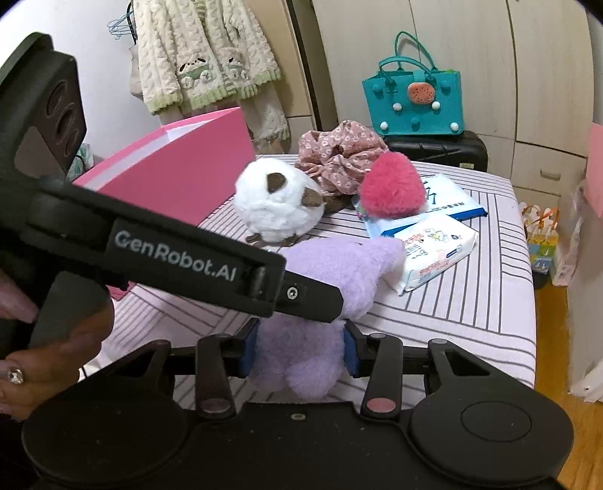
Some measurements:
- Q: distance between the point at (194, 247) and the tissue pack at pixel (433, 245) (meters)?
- 0.175 meters
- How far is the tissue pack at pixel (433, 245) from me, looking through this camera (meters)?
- 0.188 meters
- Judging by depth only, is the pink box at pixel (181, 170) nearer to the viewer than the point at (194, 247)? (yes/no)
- No
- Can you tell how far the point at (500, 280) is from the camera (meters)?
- 0.174 meters
